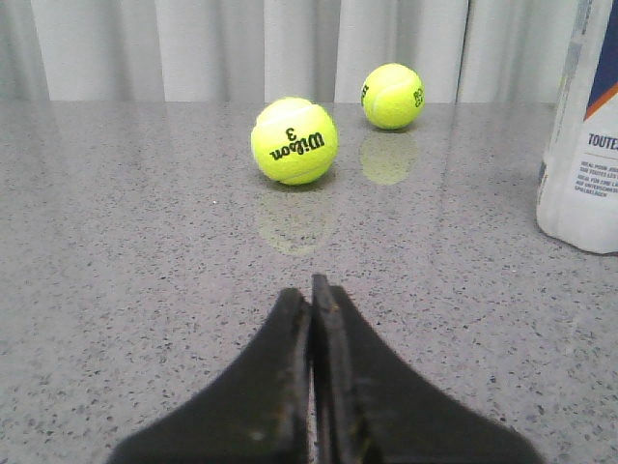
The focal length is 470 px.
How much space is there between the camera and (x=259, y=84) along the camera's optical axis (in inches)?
25.27

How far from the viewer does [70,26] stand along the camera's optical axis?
2.021 ft

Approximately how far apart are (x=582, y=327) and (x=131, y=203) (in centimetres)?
30.2

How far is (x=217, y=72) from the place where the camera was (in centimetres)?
64.1

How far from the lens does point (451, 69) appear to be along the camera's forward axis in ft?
2.048

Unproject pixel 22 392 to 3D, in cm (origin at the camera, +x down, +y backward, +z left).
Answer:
(7.4, -19.4, 11.7)

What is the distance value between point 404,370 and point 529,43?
2.186 feet

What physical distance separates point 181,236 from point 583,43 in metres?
0.260

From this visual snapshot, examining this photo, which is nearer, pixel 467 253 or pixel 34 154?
pixel 467 253

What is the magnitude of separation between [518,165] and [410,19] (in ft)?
0.962

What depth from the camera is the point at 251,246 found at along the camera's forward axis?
0.299 meters

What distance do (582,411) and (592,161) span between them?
0.143 meters

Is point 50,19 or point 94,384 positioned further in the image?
point 50,19

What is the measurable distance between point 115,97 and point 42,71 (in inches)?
3.87

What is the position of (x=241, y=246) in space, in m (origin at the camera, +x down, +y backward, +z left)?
(0.022, -0.299, 0.043)

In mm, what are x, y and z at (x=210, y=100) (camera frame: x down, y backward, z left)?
(-152, -654, 136)

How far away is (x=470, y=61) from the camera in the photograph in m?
0.621

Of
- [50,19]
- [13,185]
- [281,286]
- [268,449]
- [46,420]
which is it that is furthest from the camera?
[50,19]

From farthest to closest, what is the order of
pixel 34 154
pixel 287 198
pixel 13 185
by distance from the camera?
1. pixel 34 154
2. pixel 13 185
3. pixel 287 198

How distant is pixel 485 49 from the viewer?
61.2 cm

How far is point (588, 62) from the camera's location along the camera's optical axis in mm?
253

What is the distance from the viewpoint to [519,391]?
0.191 meters

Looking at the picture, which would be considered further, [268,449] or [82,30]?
[82,30]
